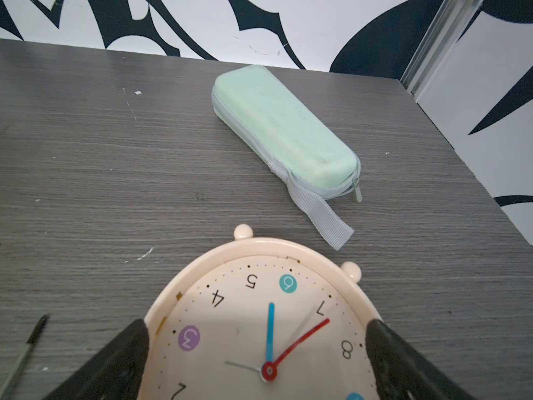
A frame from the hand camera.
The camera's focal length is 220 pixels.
Q1. Is the list [the shaft near (27, 345), the cream clock near (264, 294)] already sorted by image x from smallest to largest, with x growing rightward?
A1. Yes.

Q2. If the robot grabbed the shaft near (27, 345) when it meant to grab the cream clock near (264, 294), did it err to the left or right?
A2. Left.

